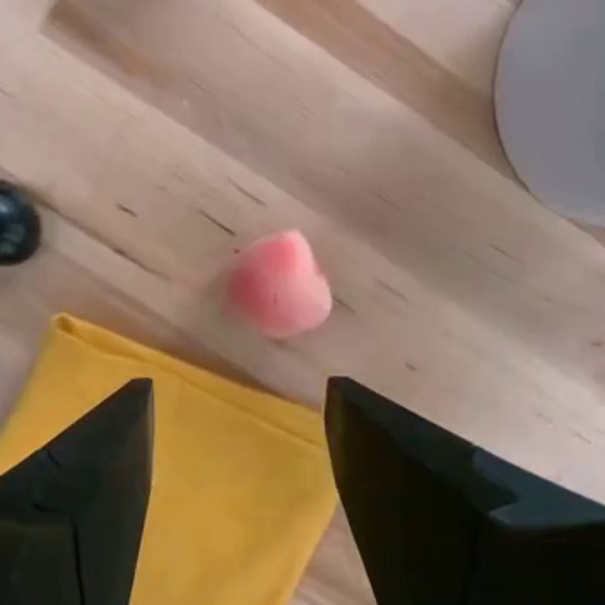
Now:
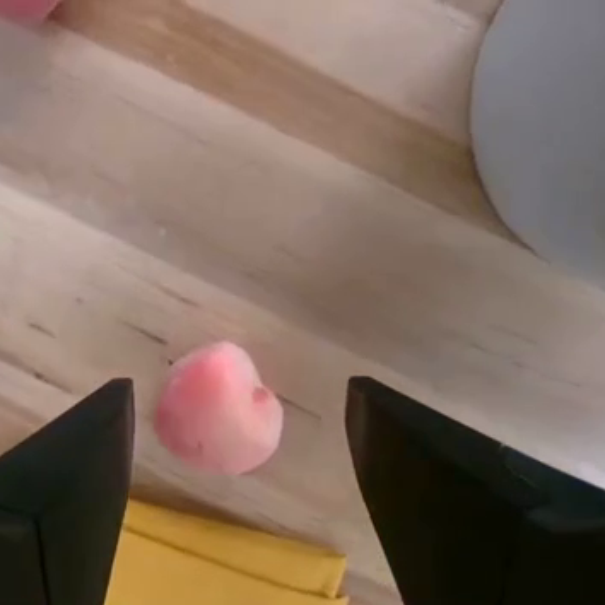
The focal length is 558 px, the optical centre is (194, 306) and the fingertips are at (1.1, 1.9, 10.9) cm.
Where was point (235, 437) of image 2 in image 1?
[303, 297]
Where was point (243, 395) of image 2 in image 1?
[307, 270]
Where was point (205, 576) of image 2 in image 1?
[245, 429]
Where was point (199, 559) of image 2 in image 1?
[240, 411]
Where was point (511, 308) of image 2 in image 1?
[507, 234]
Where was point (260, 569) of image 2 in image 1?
[292, 424]
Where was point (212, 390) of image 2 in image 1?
[285, 260]
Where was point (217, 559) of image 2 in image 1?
[256, 412]
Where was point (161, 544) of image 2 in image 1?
[213, 398]
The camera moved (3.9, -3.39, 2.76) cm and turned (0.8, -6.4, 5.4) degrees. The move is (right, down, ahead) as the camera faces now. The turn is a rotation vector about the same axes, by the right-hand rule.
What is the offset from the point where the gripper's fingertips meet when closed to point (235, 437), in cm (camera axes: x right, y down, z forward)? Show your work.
In image 1: (303, 297)
Lens distortion: small
Corrected for the turn = (303, 297) rotated by (-0.8, 6.4, -5.4) degrees = (368, 291)
Shift in y = 291 − 437 = -146 px
Pixels from centre = 291 − 306 = -15 px
Depth = (focal length × move down − pixels from centre × move ahead) ÷ shift = (558 × (-3.39) − (-15) × 2.76) ÷ (-146) = (-1891.62 − (-41.4)) ÷ (-146) = -1850.22 ÷ (-146) = 12.7 cm
Right of the camera = (x − centre x) × depth ÷ focal length = (235 − 194) × 12.7 ÷ 558 = 0.9 cm
Down from the camera = (y − centre y) × depth ÷ focal length = (437 − 306) × 12.7 ÷ 558 = 3.0 cm
From the fingertips = (right, down, depth) − fingertips = (0.9, 3.0, 12.7) − (1.1, 1.9, 10.9) = (-0.2, 1.1, 1.8) cm
Would the fingertips close on that exact spot? maybe
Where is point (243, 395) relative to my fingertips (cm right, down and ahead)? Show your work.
In image 1: (307, 270)
Lens distortion: small
Corrected for the turn = (307, 270) rotated by (-0.8, 6.4, -5.4) degrees = (370, 263)
Shift in y = 263 − 395 = -132 px
Pixels from centre = 263 − 306 = -43 px
Depth = (focal length × move down − pixels from centre × move ahead) ÷ shift = (558 × (-3.39) − (-43) × 2.76) ÷ (-132) = (-1891.62 − (-118.68)) ÷ (-132) = -1772.94 ÷ (-132) = 13.4 cm
Right of the camera = (x − centre x) × depth ÷ focal length = (243 − 194) × 13.4 ÷ 558 = 1.2 cm
Down from the camera = (y − centre y) × depth ÷ focal length = (395 − 306) × 13.4 ÷ 558 = 2.1 cm
From the fingertips = (right, down, depth) − fingertips = (1.2, 2.1, 13.4) − (1.1, 1.9, 10.9) = (0.1, 0.2, 2.5) cm
Would the fingertips close on that exact spot? no
